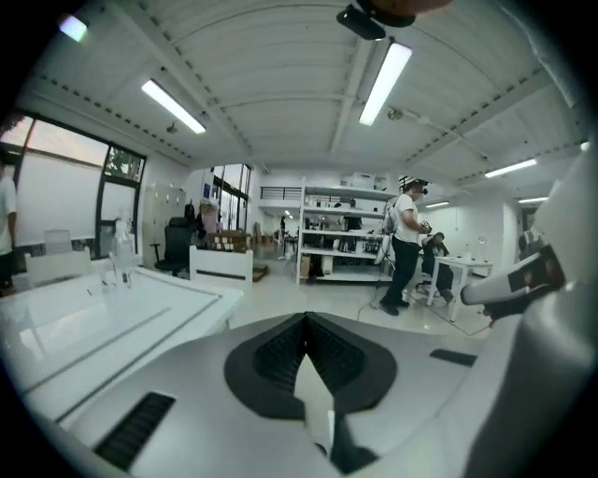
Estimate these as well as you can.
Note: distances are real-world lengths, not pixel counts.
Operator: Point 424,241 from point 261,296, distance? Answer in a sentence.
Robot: Measured point to point, point 424,241 and point 261,296 are 10.8 ft apart.
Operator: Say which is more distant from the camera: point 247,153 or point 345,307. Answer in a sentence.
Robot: Of point 247,153 and point 345,307, the one farther from the camera is point 247,153.
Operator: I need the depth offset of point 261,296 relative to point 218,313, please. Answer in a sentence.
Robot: The extra depth of point 261,296 over point 218,313 is 5.7 ft.
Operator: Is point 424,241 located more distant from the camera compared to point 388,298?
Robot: Yes.
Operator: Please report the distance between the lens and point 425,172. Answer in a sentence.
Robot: Point 425,172 lies at roughly 8.9 ft from the camera.
